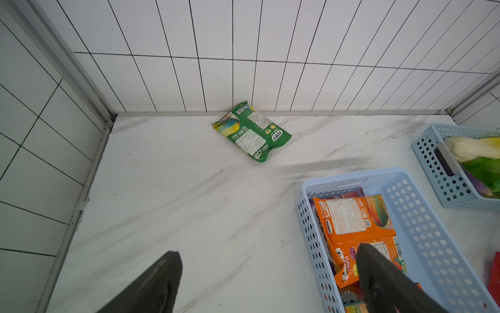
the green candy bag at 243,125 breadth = 157mm
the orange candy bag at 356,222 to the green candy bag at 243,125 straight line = 324mm
